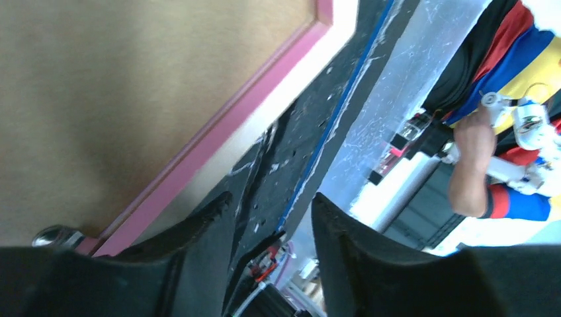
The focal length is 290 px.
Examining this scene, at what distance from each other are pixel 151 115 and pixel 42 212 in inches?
1.57

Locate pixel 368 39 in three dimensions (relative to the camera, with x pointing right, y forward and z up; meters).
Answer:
(0.062, 0.189, 0.081)

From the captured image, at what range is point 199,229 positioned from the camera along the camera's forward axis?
0.296 ft

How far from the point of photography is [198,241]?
82mm

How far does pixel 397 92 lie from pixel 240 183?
285mm

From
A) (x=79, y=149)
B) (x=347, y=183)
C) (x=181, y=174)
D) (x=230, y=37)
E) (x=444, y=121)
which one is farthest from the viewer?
(x=444, y=121)

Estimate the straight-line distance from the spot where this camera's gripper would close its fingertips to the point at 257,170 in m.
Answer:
0.039

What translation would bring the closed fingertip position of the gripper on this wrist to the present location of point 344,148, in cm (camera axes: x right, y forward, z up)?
(7.8, 16.6, 3.1)

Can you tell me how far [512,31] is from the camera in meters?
0.778

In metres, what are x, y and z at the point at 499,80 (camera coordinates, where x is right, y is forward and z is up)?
(0.628, 0.790, 0.227)

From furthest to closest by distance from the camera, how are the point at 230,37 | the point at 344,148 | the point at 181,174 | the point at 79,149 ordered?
the point at 344,148 > the point at 181,174 > the point at 230,37 > the point at 79,149

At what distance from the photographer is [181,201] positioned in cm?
12.9

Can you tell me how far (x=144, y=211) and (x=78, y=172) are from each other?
38mm

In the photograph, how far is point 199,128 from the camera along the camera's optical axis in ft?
0.359

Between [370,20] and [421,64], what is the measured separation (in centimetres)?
24.7

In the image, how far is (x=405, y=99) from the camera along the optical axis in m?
0.441

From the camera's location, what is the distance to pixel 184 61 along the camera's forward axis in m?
0.087

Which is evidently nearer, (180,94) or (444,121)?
(180,94)

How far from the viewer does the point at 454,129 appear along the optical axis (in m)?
0.842

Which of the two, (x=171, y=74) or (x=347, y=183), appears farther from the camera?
(x=347, y=183)

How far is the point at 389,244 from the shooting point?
0.257 feet

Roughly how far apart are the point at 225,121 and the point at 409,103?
46.7cm

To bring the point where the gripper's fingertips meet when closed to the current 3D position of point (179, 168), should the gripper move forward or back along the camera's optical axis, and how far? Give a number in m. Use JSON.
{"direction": "back", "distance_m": 0.036}

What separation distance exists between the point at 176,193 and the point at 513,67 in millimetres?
993

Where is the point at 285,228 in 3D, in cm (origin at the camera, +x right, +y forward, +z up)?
(1.1, 32.2, -7.6)

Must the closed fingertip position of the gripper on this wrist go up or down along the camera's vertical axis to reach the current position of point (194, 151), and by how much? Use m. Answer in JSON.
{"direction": "up", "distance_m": 0.022}

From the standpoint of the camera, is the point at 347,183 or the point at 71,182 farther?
the point at 347,183
